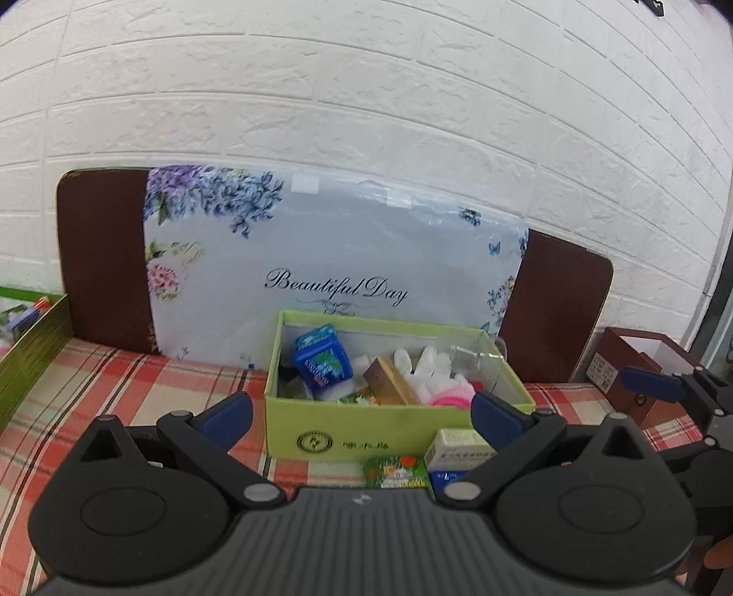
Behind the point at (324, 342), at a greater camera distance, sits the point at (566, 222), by 6cm.
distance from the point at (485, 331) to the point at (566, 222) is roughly 21cm
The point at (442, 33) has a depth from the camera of 30cm.
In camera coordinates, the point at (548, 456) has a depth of 8cm.
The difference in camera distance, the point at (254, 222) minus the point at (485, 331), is -10cm.
